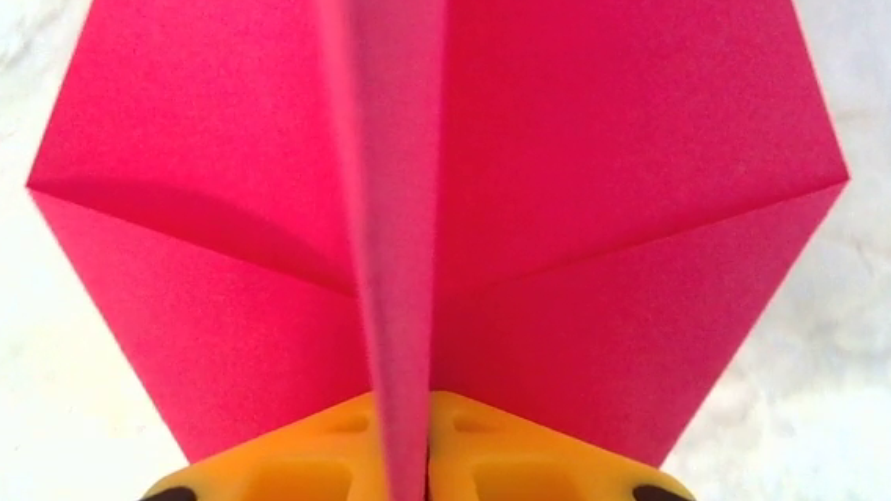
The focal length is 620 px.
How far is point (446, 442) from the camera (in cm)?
7.2
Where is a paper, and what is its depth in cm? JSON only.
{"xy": [438, 99], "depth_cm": 8.6}
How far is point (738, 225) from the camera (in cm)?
8.5
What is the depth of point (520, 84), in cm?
8.6
